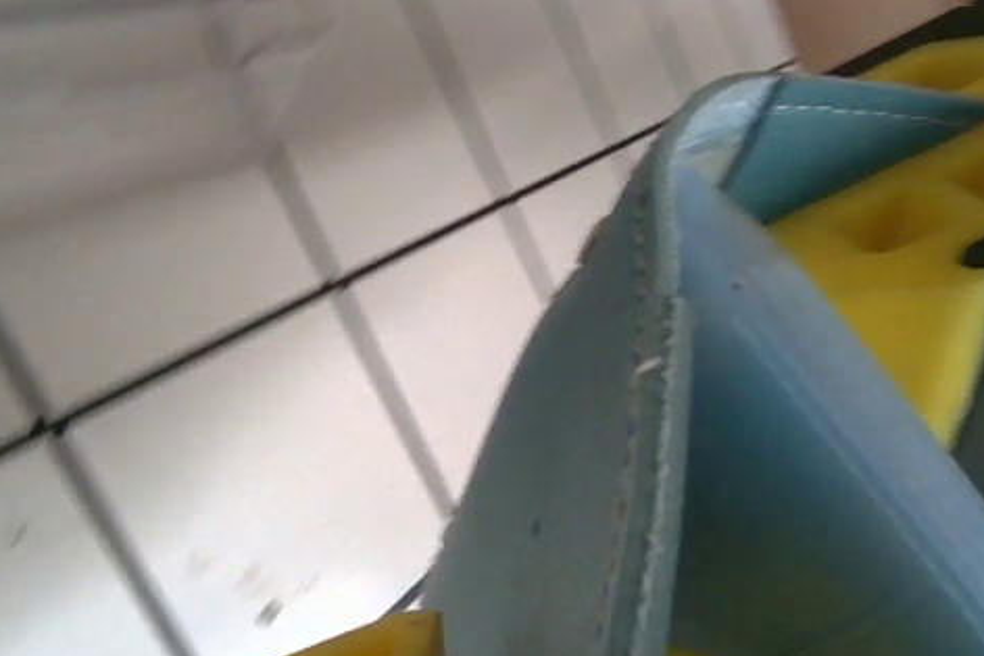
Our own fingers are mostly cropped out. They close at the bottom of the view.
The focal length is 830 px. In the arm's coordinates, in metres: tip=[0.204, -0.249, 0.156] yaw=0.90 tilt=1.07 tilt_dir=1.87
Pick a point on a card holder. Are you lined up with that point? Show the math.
Card holder: pixel (766, 473)
Where the gripper would land if it went straight down: (47, 647)
Offset right in the image: about -0.002 m
Offset up in the image: about 0.015 m
Image right, in the arm's axes = (cos(yaw), sin(yaw)) = (cos(0.90), sin(0.90)) = (0.622, 0.783)
Image up, in the arm's axes = (-sin(yaw), cos(yaw)) = (-0.783, 0.622)
Move = offset right * image right + offset up * image up = -0.002 * (0.622, 0.783) + 0.015 * (-0.783, 0.622) = (-0.013, 0.008) m
New position = tip + move = (0.204, -0.249) + (-0.013, 0.008) = (0.191, -0.241) m
Length of the move = sqrt((-0.013)^2 + 0.008^2) = 0.015 m
Lined up (within 0.02 m)? 0.015 < 0.02, so yes
